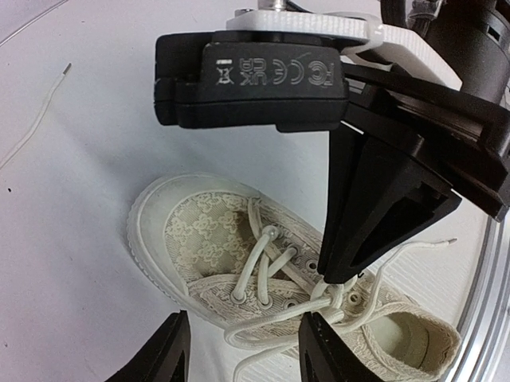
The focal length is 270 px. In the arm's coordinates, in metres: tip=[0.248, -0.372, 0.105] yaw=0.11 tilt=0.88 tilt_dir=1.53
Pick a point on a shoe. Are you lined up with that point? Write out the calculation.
Shoe: at (221, 250)
Where the gripper would land, going straight down: (232, 316)
Offset right in the picture ~ -0.005 m
Offset up in the picture ~ 0.042 m
Picture right, in the arm's axes = (cos(yaw), sin(yaw)) = (cos(0.11), sin(0.11)) = (0.994, 0.110)
Picture up, in the arm's axes = (-sin(yaw), cos(yaw)) = (-0.110, 0.994)
Move = offset right * picture right + offset up * picture up = -0.005 * (0.994, 0.110) + 0.042 * (-0.110, 0.994) = (-0.010, 0.041) m
New position = tip + move = (0.248, -0.372) + (-0.010, 0.041) = (0.238, -0.331) m
Length of the move = sqrt((-0.010)**2 + 0.041**2) = 0.042 m
Lined up (within 0.02 m)? 0.042 >= 0.02, so no
